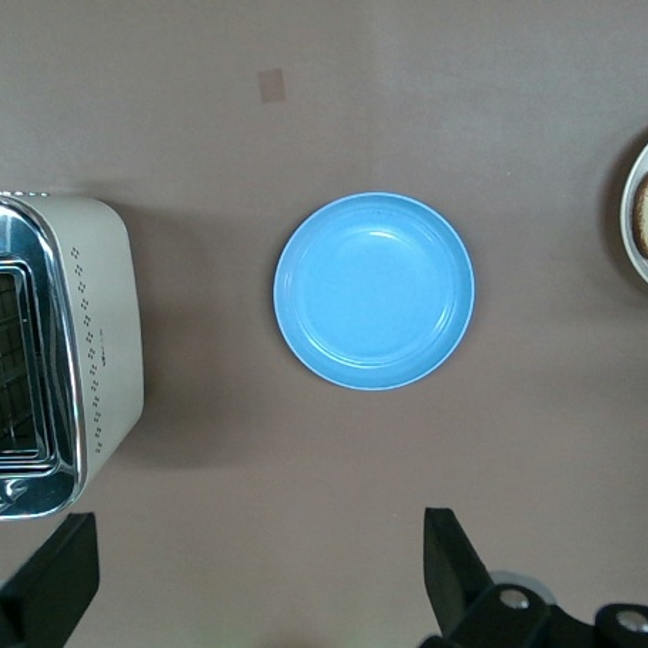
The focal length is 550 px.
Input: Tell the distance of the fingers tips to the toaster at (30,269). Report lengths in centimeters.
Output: 30.0
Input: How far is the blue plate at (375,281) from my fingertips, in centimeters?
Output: 41.8
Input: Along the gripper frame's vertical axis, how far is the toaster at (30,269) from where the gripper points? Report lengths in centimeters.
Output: up 7.2
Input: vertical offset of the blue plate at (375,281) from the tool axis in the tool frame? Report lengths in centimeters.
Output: up 5.8
